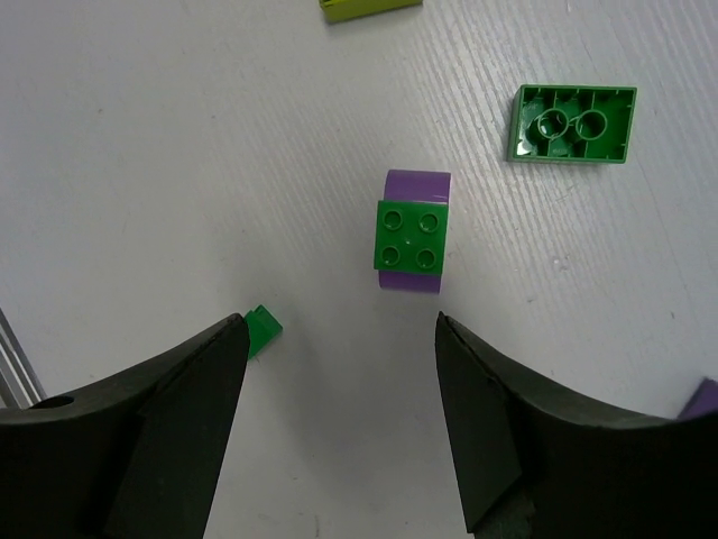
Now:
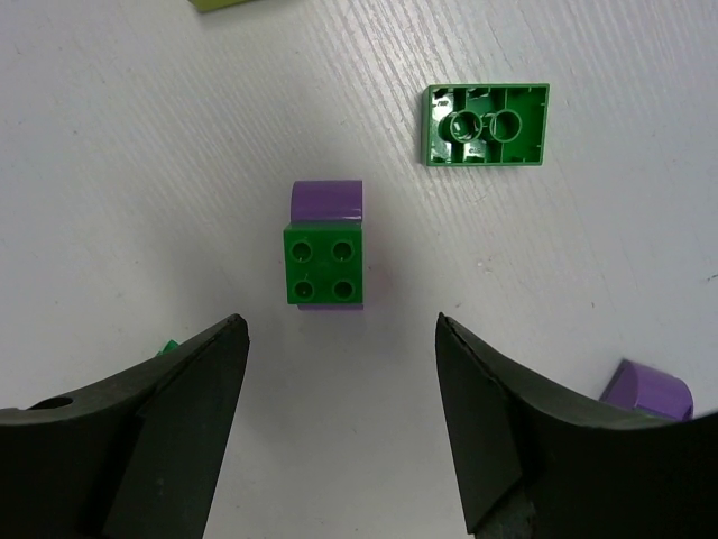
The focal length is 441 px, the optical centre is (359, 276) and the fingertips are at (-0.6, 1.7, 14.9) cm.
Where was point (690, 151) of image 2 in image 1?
out of view
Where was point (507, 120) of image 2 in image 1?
[593, 122]
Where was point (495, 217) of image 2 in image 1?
[574, 217]
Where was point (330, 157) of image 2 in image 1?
[423, 151]
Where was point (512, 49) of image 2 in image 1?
[601, 62]
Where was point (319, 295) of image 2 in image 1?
[403, 262]
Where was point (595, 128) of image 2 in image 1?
[682, 137]
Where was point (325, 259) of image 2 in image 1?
[413, 229]
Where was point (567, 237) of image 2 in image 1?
[648, 242]
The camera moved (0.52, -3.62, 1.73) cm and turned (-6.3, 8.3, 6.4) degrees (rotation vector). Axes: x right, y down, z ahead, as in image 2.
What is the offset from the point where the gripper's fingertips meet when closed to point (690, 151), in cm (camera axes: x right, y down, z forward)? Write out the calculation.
In image 1: out of view, so can't triangulate
Depth ≈ 19.9 cm
Right of the camera ≈ 15.2 cm
Down from the camera ≈ -5.7 cm
From the fingertips = (right, down, depth) - fingertips = (15.2, -5.7, 19.9) - (-0.6, 1.7, 14.9) = (15.8, -7.4, 5.0) cm
Between the fingers? no
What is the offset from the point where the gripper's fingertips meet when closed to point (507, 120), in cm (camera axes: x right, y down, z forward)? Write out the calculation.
In image 1: (593, 122)
Lens distortion: small
With the camera's turn undone = (593, 122) rotated by (6.3, -8.3, -6.4) degrees = (505, 55)
Parallax in y = 55 - 120 = -65 px
Pixels from centre = 55 - 276 = -221 px
Depth = (focal length * move down - pixels from centre * move ahead) / parallax = (441 * (-3.62) - (-221) * 1.73) / (-65) = (-1596.42 - (-382.33)) / (-65) = -1214.09 / (-65) = 18.7 cm
Right of the camera = (x - centre x) * depth / focal length = (507 - 359) * 18.7 / 441 = 6.3 cm
Down from the camera = (y - centre y) * depth / focal length = (120 - 276) * 18.7 / 441 = -6.6 cm
From the fingertips = (right, down, depth) - fingertips = (6.3, -6.6, 18.7) - (-0.6, 1.7, 14.9) = (6.9, -8.3, 3.8) cm
Between the fingers? no
